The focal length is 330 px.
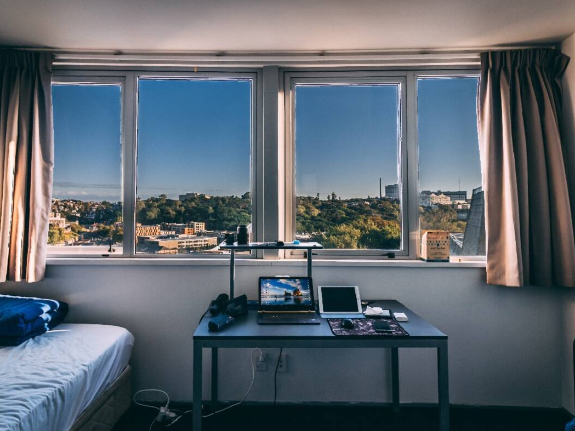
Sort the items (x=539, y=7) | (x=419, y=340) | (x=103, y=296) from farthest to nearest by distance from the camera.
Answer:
1. (x=103, y=296)
2. (x=539, y=7)
3. (x=419, y=340)

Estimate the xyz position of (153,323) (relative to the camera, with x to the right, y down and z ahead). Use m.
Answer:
(-0.94, 0.76, 2.32)

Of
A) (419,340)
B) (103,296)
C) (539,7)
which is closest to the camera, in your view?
(419,340)

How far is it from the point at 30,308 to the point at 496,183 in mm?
3044

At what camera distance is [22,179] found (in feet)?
7.22

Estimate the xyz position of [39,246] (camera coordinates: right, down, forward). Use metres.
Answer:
(-1.68, 0.21, 2.20)

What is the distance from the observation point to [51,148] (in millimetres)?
2281

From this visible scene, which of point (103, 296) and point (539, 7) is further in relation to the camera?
point (103, 296)

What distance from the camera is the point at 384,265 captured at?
2.37 metres

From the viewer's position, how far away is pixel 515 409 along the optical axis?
2.31 m

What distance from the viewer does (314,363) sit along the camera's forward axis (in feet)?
7.62

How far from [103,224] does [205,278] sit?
0.90 m

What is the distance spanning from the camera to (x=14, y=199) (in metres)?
2.19

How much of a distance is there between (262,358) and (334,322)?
2.38 feet

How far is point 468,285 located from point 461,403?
2.67 ft

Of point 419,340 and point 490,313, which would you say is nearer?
point 419,340

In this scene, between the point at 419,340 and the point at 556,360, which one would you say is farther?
the point at 556,360

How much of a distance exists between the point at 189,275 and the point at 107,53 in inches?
66.9

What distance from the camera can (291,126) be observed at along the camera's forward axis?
2.52m

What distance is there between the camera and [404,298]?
2.37 metres

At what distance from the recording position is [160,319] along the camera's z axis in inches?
91.5

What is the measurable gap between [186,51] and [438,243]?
7.43ft

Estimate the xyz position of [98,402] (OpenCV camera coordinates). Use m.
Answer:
(-1.04, 1.03, 1.80)
